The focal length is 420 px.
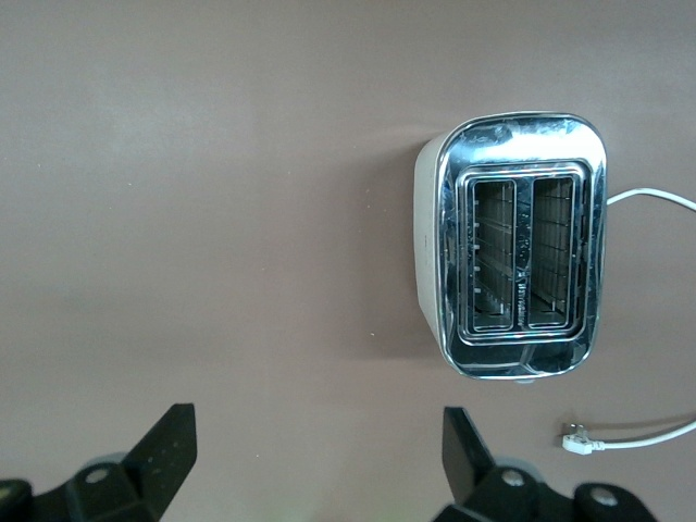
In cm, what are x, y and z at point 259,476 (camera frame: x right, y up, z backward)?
(-13.7, -32.0, -62.5)

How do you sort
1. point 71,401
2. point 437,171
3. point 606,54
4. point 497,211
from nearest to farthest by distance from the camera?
point 437,171, point 497,211, point 606,54, point 71,401

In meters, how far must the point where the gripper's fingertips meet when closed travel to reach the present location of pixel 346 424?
0.479

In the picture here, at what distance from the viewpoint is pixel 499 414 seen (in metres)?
0.606

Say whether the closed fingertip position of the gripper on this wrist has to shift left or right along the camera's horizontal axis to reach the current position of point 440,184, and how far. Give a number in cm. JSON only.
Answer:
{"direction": "right", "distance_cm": 9.0}

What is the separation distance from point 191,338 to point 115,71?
1.175 ft

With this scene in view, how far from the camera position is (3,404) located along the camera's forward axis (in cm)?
60.2

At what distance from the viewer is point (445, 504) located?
25.00 inches

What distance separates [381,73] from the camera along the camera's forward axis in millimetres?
519

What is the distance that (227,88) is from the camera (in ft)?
1.716

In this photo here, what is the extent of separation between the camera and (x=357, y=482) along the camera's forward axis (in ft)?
2.059

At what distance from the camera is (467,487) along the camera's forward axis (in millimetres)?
118

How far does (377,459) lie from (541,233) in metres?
0.404

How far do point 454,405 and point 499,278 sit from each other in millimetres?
272

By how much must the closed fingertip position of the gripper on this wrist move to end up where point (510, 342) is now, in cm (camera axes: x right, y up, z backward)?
(16.1, -1.5, -23.2)

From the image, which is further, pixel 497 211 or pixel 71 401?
pixel 71 401

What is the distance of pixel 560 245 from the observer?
399 mm

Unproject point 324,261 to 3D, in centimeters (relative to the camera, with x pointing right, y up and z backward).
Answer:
(-3.5, 0.2, -56.3)

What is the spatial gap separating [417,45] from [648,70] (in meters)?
0.289

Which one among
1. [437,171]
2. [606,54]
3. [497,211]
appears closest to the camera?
[437,171]

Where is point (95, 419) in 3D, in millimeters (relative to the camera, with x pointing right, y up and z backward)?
(-372, -228, -607)

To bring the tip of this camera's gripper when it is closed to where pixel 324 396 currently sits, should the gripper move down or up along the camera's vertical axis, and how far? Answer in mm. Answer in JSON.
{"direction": "down", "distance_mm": 131}

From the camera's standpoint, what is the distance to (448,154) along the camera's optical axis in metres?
0.363

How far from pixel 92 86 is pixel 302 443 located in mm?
556

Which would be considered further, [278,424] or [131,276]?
[278,424]

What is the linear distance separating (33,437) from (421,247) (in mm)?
626

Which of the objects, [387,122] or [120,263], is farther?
[120,263]
